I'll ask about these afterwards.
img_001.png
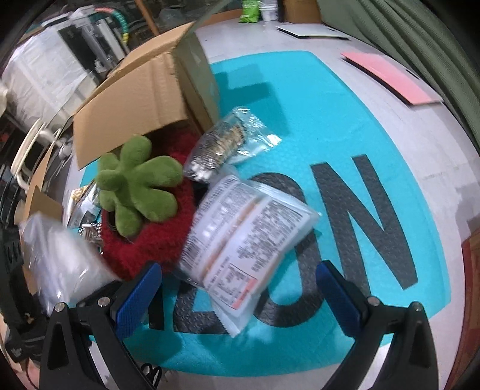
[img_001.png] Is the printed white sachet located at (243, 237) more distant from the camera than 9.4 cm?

yes

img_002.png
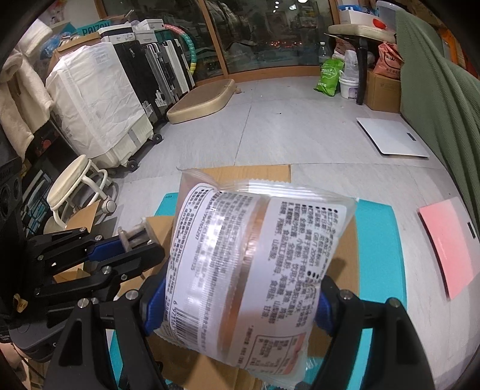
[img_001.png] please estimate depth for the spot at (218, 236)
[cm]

13.4

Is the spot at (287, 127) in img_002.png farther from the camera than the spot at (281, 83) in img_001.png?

yes

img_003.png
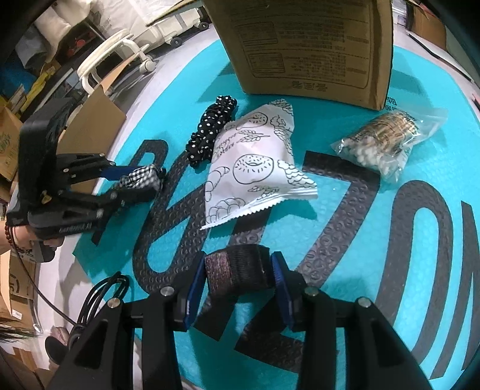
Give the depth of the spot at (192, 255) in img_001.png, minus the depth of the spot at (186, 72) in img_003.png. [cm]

-17.1

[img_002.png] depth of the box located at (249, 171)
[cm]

27.2

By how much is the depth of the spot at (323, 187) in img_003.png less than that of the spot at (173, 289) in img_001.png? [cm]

4.8

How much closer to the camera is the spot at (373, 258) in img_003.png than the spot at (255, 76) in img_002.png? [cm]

109.6

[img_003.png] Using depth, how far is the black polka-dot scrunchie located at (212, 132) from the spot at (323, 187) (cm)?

11.4

